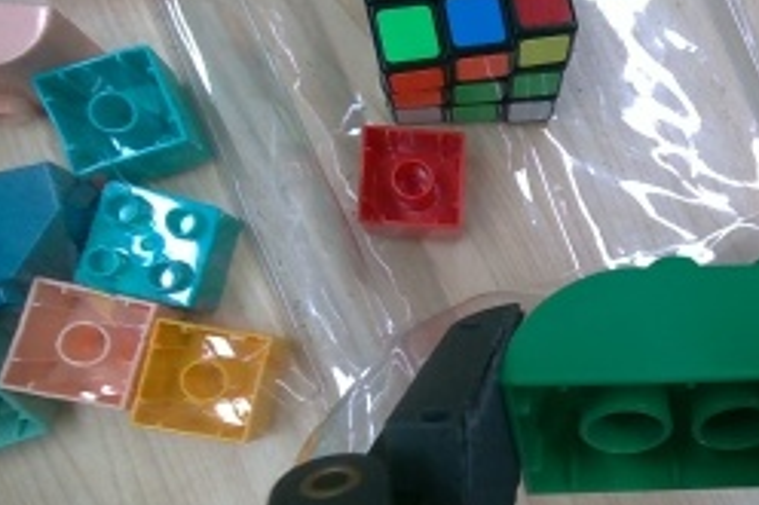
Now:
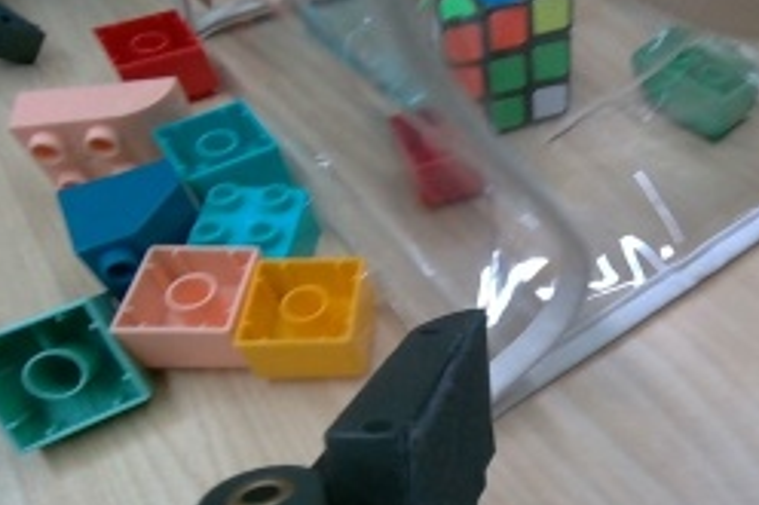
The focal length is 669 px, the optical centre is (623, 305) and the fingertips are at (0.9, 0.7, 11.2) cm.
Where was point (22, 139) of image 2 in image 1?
out of view
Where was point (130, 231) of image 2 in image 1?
[9, 272]
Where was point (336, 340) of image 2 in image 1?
[234, 436]
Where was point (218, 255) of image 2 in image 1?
[113, 303]
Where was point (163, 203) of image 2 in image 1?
[46, 230]
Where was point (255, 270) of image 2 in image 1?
[153, 330]
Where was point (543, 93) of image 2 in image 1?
[523, 106]
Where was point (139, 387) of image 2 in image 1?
[36, 423]
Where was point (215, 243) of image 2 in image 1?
[109, 285]
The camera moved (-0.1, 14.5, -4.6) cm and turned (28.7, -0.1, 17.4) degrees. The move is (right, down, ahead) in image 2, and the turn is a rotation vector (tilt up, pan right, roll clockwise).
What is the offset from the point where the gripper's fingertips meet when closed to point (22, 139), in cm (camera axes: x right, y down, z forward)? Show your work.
Same point in image 1: out of view, so can't triangulate
Estimated depth: about 21.7 cm
Right of the camera: about -19.7 cm
Down from the camera: about -5.5 cm
From the fingertips = (right, down, depth) - fingertips = (-19.7, -5.5, 21.7) - (0.9, 0.7, 11.2) = (-20.6, -6.2, 10.5) cm
Between the fingers? no
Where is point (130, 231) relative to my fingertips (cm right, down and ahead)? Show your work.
Same point in image 1: (9, 272)
Lens distortion: small
Corrected for the turn = (9, 272) rotated by (-28.7, 0.1, -17.4) degrees = (-30, 862)
Parallax in y = 862 - 231 = 631 px
Pixels from centre = 862 - 305 = 557 px
Depth = (focal length * move down - pixels from centre * move ahead) / parallax = (669 * 14.5 - 557 * (-4.6)) / 631 = (9700.5 - (-2562.2)) / 631 = 12262.7 / 631 = 19.4 cm
Right of the camera: about -14.5 cm
Down from the camera: about -2.2 cm
From the fingertips = (right, down, depth) - fingertips = (-14.5, -2.2, 19.4) - (0.9, 0.7, 11.2) = (-15.4, -2.9, 8.2) cm
Between the fingers? no
